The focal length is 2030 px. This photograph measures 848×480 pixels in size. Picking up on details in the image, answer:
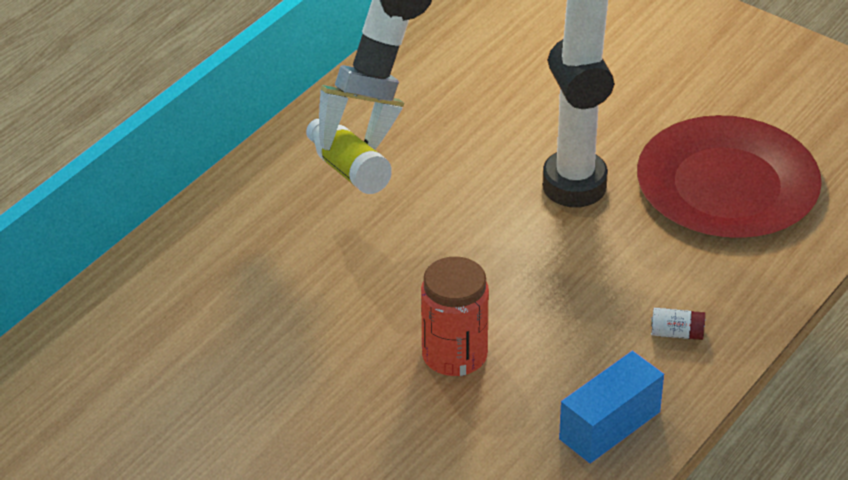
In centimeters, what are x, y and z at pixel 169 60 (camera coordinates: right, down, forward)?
(-50.7, -35.8, 404.9)

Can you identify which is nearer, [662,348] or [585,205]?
[662,348]

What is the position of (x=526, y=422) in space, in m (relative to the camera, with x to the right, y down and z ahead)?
(0.117, 0.208, 2.311)

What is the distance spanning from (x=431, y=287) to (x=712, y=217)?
0.45m

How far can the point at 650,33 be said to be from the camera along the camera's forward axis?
2828 mm

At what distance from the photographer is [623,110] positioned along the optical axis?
2.71 meters

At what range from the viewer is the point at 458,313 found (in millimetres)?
2285

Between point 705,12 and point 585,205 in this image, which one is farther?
point 705,12

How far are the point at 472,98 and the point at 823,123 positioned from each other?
46.6 cm

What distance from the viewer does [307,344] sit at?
2403 mm

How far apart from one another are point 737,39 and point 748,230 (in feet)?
1.32

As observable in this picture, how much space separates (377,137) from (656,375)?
45.4 centimetres

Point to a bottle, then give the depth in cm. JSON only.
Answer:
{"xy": [353, 159], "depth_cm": 238.4}

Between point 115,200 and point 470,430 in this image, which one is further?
point 115,200

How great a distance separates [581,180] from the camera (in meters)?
2.56

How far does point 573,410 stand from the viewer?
2.24 m

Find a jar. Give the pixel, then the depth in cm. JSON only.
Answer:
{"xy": [454, 316], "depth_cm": 228.7}

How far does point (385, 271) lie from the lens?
8.172 feet

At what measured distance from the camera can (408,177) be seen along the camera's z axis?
2615 mm
